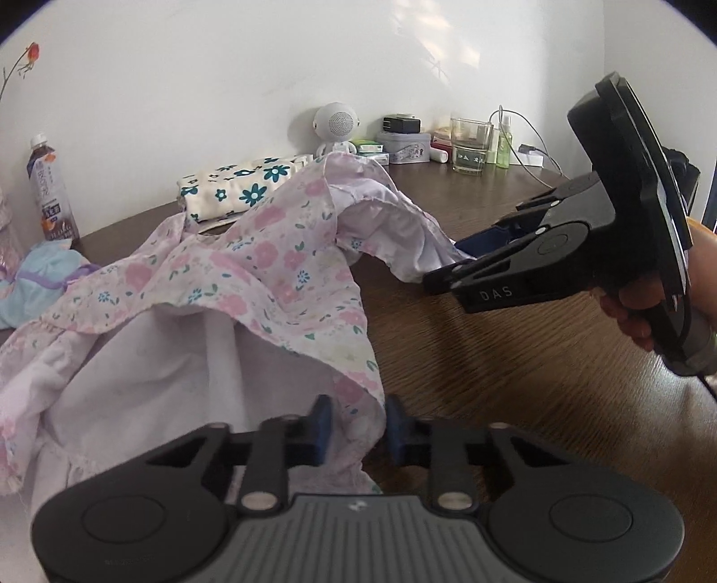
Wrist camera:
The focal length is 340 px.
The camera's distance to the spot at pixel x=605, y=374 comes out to 187 millimeters.
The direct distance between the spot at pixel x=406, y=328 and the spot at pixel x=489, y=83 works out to 852 millimeters.
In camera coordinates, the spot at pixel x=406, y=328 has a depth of 229 millimeters.
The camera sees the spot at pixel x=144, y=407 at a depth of 154 millimeters.
